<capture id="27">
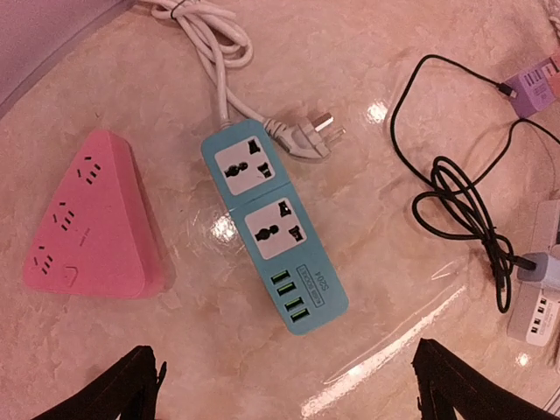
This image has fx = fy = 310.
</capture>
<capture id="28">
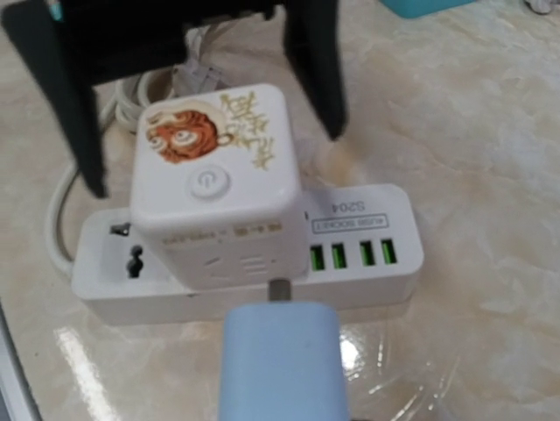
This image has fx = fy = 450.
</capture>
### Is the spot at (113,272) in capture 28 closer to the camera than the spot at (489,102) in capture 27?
yes

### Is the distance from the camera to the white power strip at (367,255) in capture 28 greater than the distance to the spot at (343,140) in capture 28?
no

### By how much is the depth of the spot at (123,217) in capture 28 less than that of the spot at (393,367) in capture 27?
3.3cm

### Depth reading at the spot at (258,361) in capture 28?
around 8.6cm

